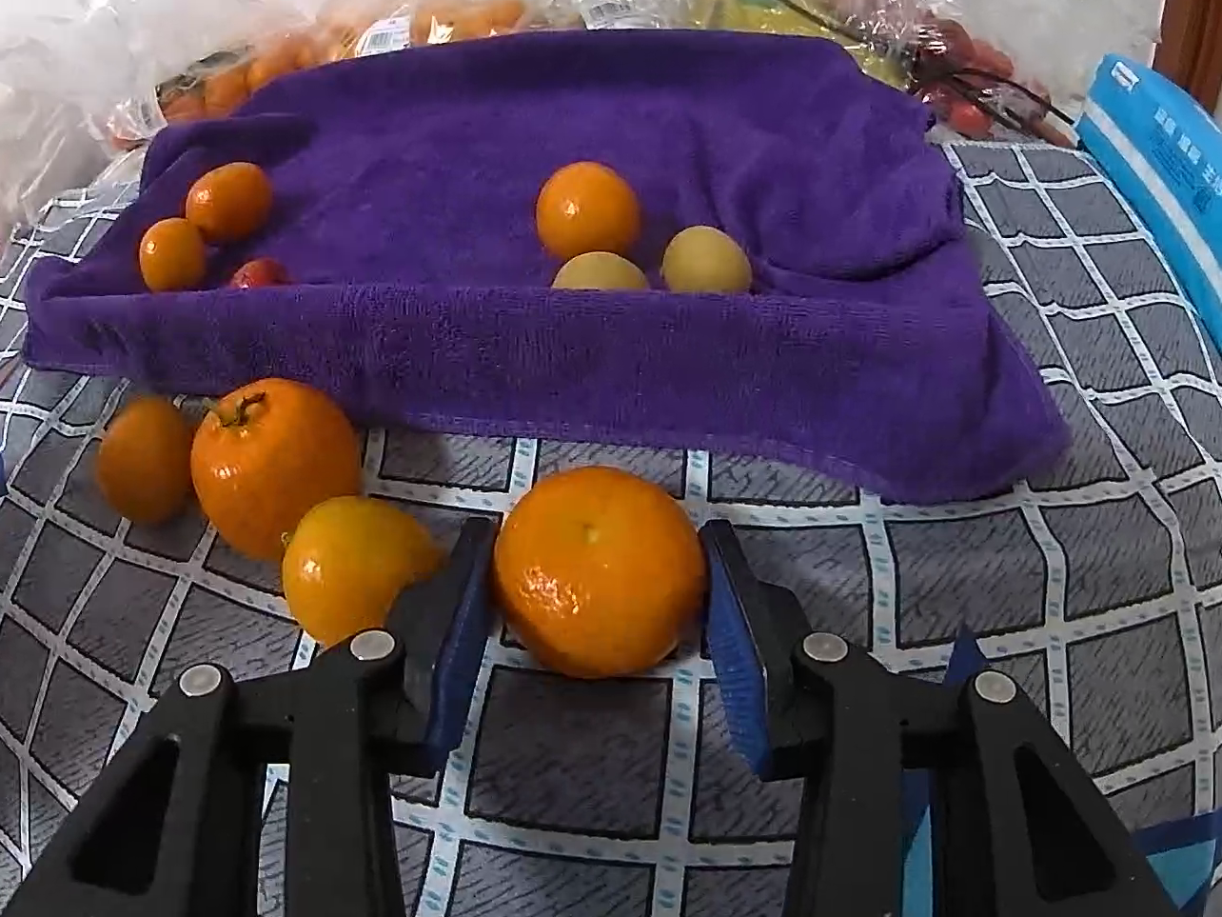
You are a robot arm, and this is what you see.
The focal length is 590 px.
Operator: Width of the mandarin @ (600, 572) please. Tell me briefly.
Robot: The real width of the mandarin @ (600, 572) is roughly 3.9 centimetres.
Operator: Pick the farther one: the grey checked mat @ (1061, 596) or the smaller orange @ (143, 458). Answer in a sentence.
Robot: Looking at the grey checked mat @ (1061, 596) and the smaller orange @ (143, 458), the one further back is the smaller orange.
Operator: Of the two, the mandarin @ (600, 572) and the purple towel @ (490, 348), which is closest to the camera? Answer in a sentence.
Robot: Checking the mandarin @ (600, 572) against the purple towel @ (490, 348), the one with less depth is the mandarin.
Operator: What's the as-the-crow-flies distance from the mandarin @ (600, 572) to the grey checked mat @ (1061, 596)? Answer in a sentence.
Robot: distance from the mandarin @ (600, 572) to the grey checked mat @ (1061, 596) is roughly 10.5 centimetres
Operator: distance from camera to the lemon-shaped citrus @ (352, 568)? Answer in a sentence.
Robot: The lemon-shaped citrus @ (352, 568) lies at roughly 9.8 centimetres from the camera.
